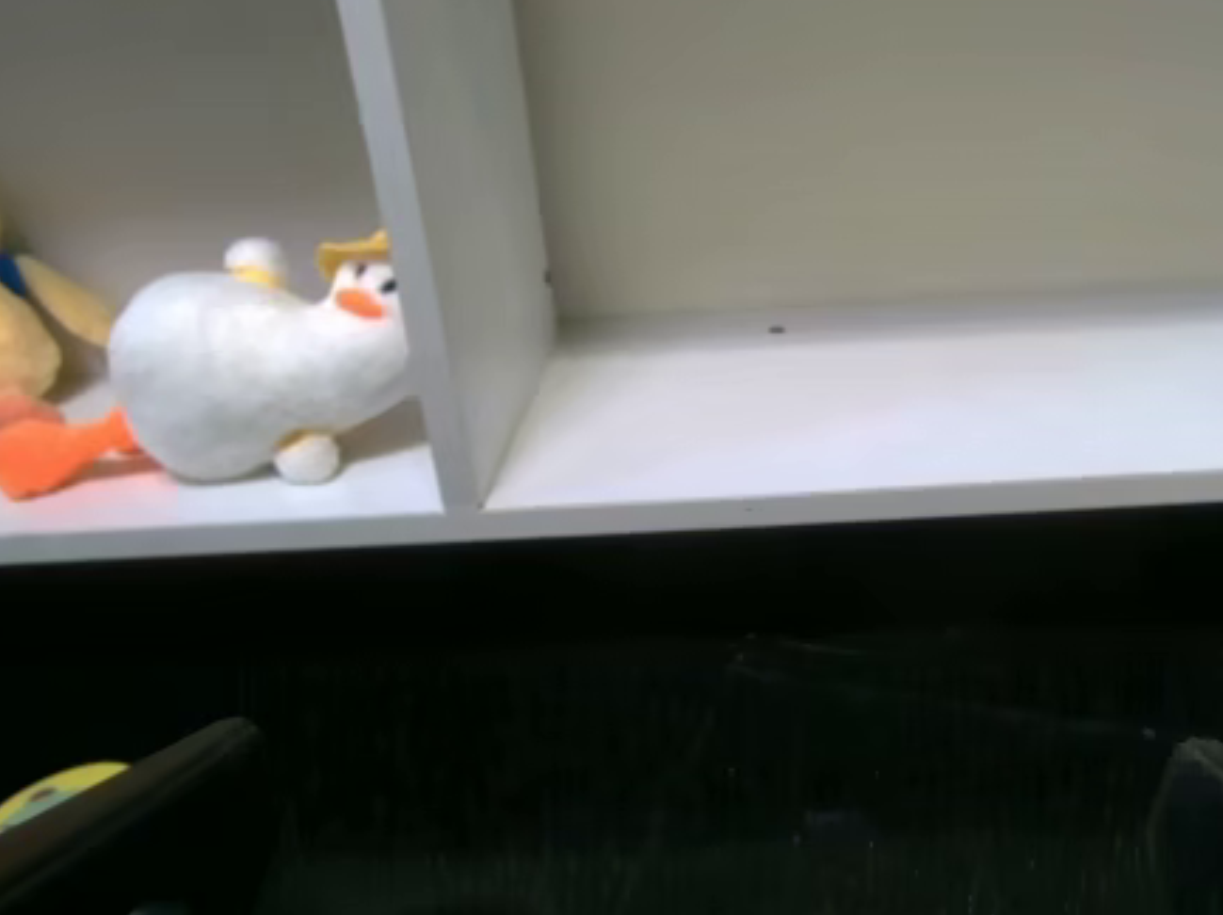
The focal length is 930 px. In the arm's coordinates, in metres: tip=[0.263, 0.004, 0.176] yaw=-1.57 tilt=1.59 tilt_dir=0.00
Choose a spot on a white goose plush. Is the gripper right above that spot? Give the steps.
White goose plush: at (241, 368)
Where the gripper would land: below the picture
Error right in the picture: about -0.171 m
Error up in the picture: about 0.218 m
Picture right, in the arm's axes = (cos(yaw), sin(yaw)) = (cos(-1.57), sin(-1.57)) = (0.001, -1.000)
Picture up, in the arm's axes = (-sin(yaw), cos(yaw)) = (1.000, 0.001)
Move = error right * picture right + error up * picture up = -0.171 * (0.001, -1.000) + 0.218 * (1.000, 0.001) = (0.218, 0.171) m
Target = tip + move = (0.263, 0.004) + (0.218, 0.171) = (0.481, 0.175) m
Distance to move = sqrt(0.218^2 + 0.171^2) = 0.277 m
Lined up (within 0.02 m)? 0.277 >= 0.02, so no
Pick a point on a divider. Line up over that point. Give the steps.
Divider: at (439, 227)
Where the gripper would land: below the picture
Error right in the picture: about -0.092 m
Error up in the picture: about 0.218 m
Picture right, in the arm's axes = (cos(yaw), sin(yaw)) = (cos(-1.57), sin(-1.57)) = (0.001, -1.000)
Picture up, in the arm's axes = (-sin(yaw), cos(yaw)) = (1.000, 0.001)
Move = error right * picture right + error up * picture up = -0.092 * (0.001, -1.000) + 0.218 * (1.000, 0.001) = (0.218, 0.092) m
Target = tip + move = (0.263, 0.004) + (0.218, 0.092) = (0.481, 0.096) m
Distance to move = sqrt(0.218^2 + 0.092^2) = 0.237 m
Lined up already (within 0.02 m)? 0.237 >= 0.02, so no
